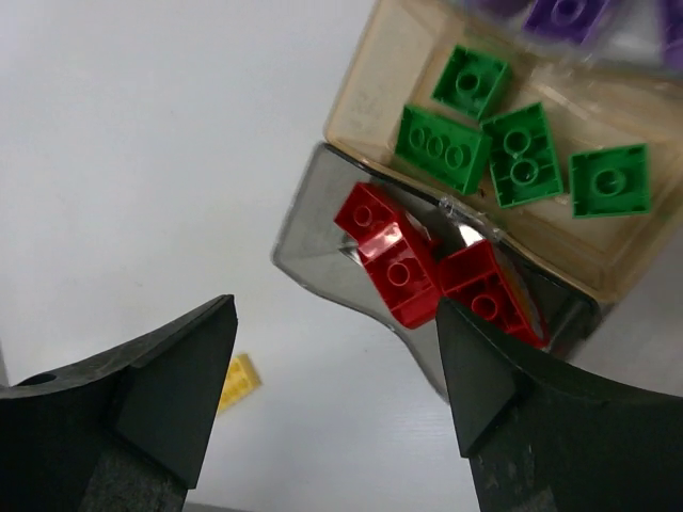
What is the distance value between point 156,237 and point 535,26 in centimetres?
37.7

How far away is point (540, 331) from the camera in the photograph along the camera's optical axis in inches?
8.35

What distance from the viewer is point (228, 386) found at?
0.374 meters

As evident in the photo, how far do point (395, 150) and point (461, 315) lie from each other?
0.150 meters

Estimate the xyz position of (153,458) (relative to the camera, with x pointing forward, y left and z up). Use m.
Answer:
(0.090, 0.043, -0.045)

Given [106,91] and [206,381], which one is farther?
[106,91]

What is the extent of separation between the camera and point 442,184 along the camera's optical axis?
238mm

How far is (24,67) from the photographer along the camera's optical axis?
1.790ft

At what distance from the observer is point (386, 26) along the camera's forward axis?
0.208 meters

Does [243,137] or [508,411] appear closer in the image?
[508,411]

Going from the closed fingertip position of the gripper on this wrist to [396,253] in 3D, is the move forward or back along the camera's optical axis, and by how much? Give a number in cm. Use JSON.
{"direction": "forward", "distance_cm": 8.8}

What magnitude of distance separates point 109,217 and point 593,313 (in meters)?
0.483

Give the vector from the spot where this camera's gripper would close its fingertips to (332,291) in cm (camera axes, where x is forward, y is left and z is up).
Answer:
(9.6, 0.5, -0.4)

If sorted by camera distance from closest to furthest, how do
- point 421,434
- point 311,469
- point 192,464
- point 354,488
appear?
point 192,464, point 421,434, point 354,488, point 311,469

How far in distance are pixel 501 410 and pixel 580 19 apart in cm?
19.3

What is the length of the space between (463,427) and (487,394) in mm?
26

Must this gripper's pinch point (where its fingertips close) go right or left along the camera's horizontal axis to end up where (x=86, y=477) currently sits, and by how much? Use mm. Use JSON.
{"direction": "left", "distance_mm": 38}

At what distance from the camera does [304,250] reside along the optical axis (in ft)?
0.884

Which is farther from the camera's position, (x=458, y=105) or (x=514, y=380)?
(x=458, y=105)

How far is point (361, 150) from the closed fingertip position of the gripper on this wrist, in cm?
10.6

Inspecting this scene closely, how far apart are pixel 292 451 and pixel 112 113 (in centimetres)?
39.2

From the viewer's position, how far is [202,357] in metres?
0.118

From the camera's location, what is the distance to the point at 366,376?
12.05 inches

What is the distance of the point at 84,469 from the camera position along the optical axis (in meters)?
0.068

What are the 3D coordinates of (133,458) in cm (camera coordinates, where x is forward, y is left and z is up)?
(8.2, 4.3, -4.1)

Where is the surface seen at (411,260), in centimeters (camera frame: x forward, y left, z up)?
(22.9, -3.3, -0.4)

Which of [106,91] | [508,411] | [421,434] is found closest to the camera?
[508,411]
